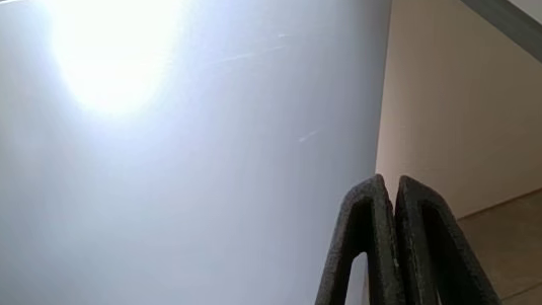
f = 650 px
| point column 457, row 156 depth | 117.0 centimetres |
| point column 493, row 263 distance from viewpoint | 131.5 centimetres |
| viewer distance to point column 3, row 169 | 74.0 centimetres |
| Euclidean point column 443, row 44–point column 3, row 169 | 62.5 centimetres |
| point column 522, row 12 camera distance | 51.9 centimetres |
| depth reading for point column 443, row 44 | 98.2 centimetres |
